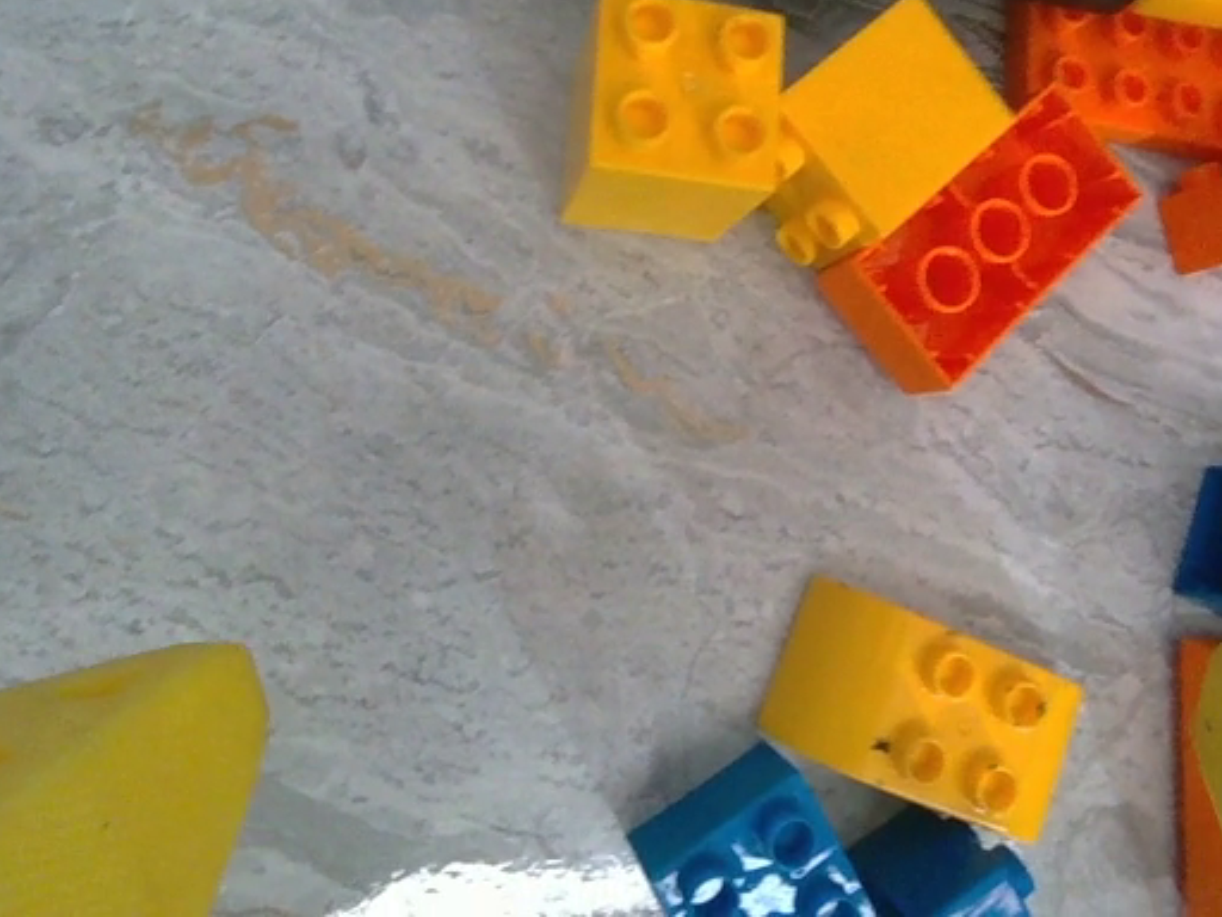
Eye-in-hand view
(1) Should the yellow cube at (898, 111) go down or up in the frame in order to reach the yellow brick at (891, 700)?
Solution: down
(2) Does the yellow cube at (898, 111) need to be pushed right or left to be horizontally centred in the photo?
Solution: left
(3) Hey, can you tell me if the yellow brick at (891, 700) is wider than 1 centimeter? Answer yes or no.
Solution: yes
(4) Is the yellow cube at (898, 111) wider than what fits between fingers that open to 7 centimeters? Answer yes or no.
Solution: no
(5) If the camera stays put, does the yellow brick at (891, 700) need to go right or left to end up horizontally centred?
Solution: left
